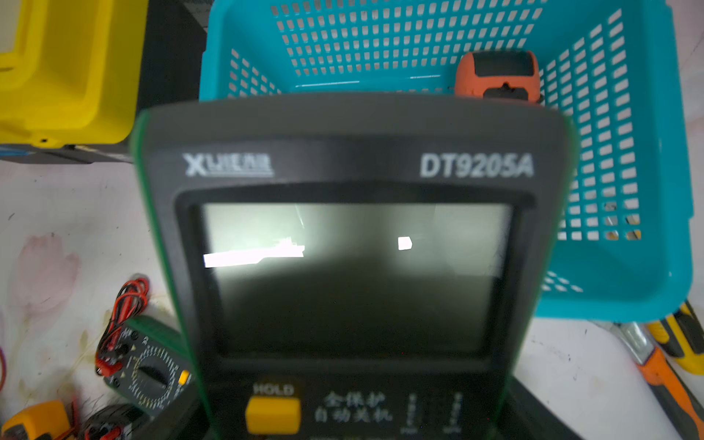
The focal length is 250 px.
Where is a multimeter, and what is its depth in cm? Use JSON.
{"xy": [446, 176], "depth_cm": 4.8}
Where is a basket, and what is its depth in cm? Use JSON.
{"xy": [328, 44], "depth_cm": 26.1}
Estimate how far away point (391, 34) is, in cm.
24.6
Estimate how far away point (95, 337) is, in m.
0.338
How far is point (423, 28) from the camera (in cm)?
24.0
